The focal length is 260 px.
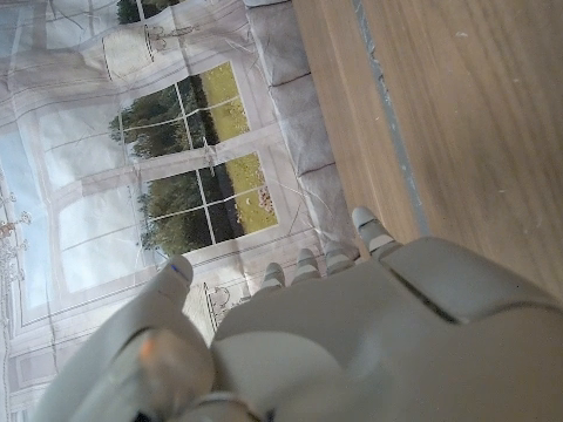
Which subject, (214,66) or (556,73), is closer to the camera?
(556,73)

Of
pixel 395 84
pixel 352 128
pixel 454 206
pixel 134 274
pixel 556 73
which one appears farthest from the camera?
pixel 134 274

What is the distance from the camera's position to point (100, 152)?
1.613ft

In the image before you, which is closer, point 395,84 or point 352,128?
point 395,84

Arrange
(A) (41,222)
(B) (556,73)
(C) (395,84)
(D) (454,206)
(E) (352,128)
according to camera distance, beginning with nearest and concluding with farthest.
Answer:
(B) (556,73)
(D) (454,206)
(C) (395,84)
(E) (352,128)
(A) (41,222)

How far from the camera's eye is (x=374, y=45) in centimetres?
25.0

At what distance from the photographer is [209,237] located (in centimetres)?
47.5

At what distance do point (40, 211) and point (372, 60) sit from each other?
2.089ft

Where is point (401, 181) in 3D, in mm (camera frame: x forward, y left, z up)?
(264, -116, 27)

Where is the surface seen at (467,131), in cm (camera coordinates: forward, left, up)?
(16.6, -11.0, 4.3)

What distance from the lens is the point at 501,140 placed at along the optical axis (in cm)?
14.4

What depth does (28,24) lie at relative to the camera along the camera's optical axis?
0.601m

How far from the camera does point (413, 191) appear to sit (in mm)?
246

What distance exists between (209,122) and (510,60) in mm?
497

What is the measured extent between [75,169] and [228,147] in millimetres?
296

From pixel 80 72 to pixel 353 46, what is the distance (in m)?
0.603

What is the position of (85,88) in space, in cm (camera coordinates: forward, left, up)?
(54.7, 43.0, 24.6)

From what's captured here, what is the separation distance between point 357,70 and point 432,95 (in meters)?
0.140

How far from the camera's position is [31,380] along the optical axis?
1.506 ft

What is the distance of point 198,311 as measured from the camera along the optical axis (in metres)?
0.451

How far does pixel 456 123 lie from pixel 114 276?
51.8cm

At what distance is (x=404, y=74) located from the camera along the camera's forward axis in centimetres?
21.7

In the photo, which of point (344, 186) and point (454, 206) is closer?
point (454, 206)
